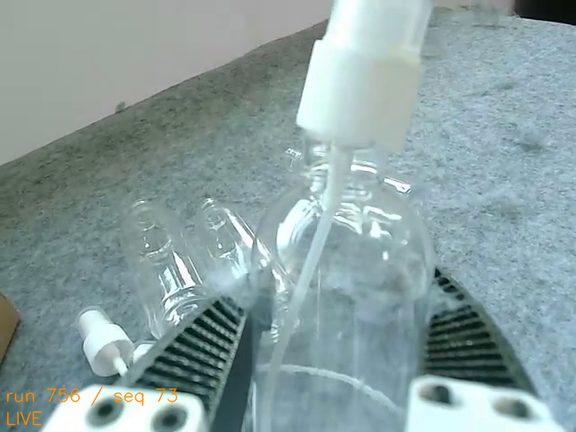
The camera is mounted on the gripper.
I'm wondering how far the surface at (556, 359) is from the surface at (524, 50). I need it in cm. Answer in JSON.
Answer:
{"estimate_cm": 38.9}
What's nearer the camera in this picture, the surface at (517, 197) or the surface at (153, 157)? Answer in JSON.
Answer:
{"estimate": "surface at (517, 197)"}
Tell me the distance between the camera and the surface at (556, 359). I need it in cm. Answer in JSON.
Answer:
{"estimate_cm": 20.1}
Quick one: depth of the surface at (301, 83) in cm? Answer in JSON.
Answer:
{"estimate_cm": 46.2}
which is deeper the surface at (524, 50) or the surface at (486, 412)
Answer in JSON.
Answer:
{"estimate": "surface at (524, 50)"}
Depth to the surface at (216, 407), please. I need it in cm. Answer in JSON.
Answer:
{"estimate_cm": 8.0}
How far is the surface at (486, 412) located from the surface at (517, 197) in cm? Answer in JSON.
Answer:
{"estimate_cm": 25.6}
